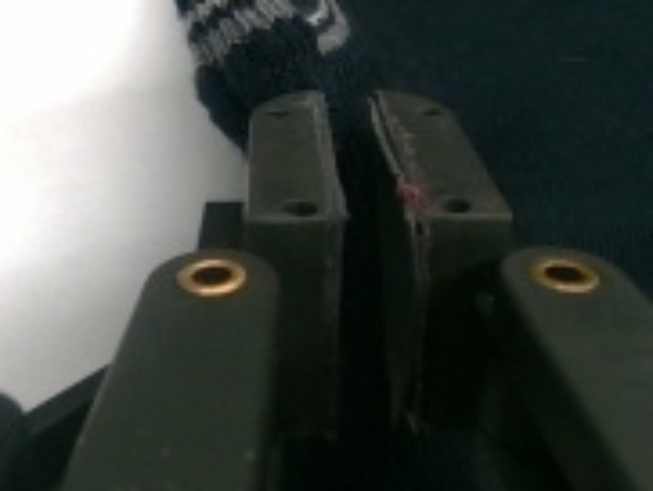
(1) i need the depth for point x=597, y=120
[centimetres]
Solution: 20.3 cm.
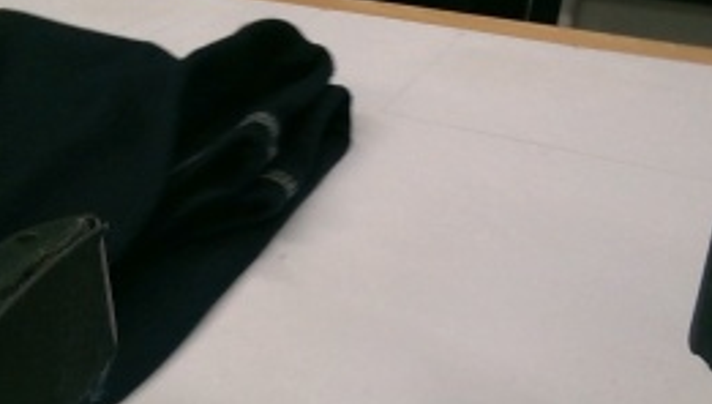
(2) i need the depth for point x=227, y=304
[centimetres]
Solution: 20.4 cm.
